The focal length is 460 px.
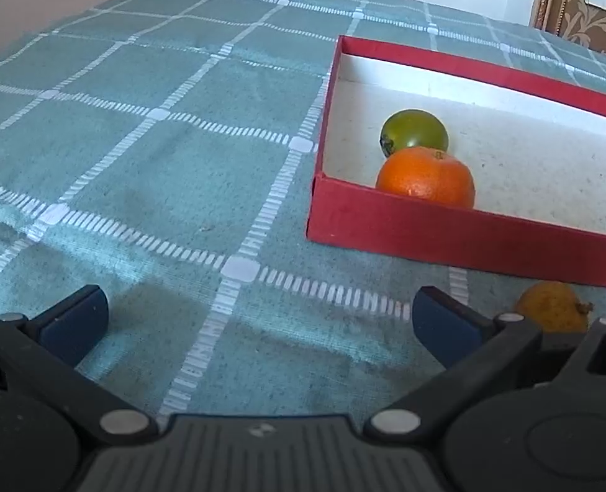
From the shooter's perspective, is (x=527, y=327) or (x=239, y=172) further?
(x=239, y=172)

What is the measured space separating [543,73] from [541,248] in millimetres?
362

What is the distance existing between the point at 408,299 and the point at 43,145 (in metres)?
0.21

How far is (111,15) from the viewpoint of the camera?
1.361ft

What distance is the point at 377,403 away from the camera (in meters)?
0.15

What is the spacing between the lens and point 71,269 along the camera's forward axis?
0.556ft

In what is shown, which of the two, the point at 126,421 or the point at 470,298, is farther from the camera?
the point at 470,298

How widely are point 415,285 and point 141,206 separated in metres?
0.12

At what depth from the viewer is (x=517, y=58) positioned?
0.47 metres

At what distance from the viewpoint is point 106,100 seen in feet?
0.89

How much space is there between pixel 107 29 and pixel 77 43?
0.04 meters

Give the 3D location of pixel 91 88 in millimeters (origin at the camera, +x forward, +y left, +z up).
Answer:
(285, 147, 107)

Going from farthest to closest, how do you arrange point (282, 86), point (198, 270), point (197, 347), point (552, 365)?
point (282, 86) > point (198, 270) > point (197, 347) > point (552, 365)

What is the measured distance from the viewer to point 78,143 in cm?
23.3

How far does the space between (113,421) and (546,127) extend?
35.2 centimetres

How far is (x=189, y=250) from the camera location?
18.7 cm

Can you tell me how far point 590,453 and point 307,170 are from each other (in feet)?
0.68

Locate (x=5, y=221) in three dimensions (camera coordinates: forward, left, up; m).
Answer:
(0.179, 0.134, 0.007)

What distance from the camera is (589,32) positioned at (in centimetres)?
78.2

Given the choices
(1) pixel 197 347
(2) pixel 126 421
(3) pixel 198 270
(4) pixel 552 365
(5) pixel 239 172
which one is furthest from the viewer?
(5) pixel 239 172

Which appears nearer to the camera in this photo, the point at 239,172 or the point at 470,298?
the point at 470,298

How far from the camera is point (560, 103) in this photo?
1.042 ft

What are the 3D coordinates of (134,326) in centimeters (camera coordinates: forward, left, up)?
(15.7, 5.9, -3.0)
